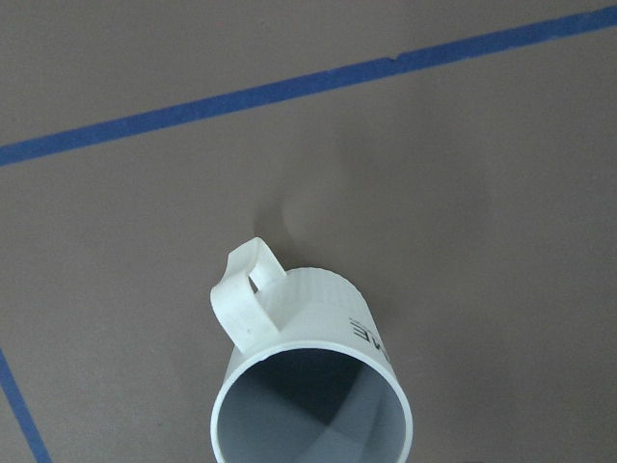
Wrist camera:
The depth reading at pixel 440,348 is 289 mm.
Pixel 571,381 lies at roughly 296 mm from the camera.
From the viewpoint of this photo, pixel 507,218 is 271 mm away.
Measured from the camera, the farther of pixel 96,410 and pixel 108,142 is pixel 96,410.
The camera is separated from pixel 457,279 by 279 mm.
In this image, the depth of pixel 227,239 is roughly 270 mm.
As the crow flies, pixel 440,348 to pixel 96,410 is 228 mm.
